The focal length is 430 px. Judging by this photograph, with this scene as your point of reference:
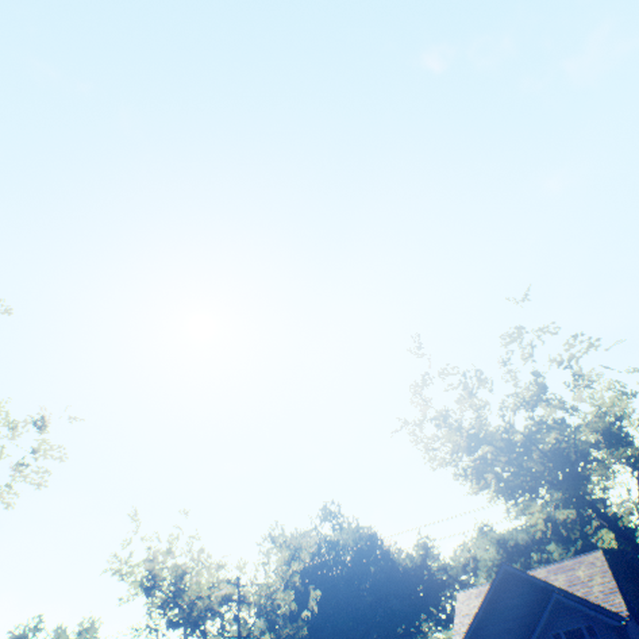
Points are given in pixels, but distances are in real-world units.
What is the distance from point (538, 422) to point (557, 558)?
4812 centimetres

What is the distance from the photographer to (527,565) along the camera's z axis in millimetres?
54038

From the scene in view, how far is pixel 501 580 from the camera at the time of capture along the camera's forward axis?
27851 millimetres

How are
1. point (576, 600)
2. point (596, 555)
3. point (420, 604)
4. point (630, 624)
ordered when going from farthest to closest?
point (420, 604) → point (596, 555) → point (630, 624) → point (576, 600)

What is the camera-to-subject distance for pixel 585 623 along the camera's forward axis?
2339 centimetres

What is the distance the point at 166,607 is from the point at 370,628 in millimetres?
32311

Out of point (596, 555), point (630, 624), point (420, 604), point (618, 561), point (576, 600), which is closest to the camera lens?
point (576, 600)

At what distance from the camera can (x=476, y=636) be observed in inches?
1063

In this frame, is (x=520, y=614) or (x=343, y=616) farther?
(x=343, y=616)

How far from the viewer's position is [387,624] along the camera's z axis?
55.1 metres

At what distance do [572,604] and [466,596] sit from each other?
34.0ft

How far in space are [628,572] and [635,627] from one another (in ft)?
86.6

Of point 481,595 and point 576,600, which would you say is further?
point 481,595

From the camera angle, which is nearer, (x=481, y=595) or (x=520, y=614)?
(x=520, y=614)

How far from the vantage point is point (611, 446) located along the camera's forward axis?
58.4 feet

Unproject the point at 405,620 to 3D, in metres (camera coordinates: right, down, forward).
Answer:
(12.29, 42.85, 58.57)

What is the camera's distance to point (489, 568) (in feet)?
202

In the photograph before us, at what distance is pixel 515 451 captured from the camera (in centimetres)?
2001

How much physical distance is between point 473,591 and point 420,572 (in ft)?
96.6

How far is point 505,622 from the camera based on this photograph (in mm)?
26491

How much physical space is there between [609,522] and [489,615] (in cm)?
1281

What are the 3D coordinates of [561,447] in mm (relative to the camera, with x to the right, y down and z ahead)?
(11771, 6352, 20391)

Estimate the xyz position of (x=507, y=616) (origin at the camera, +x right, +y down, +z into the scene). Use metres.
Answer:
(12.14, 19.30, 26.60)
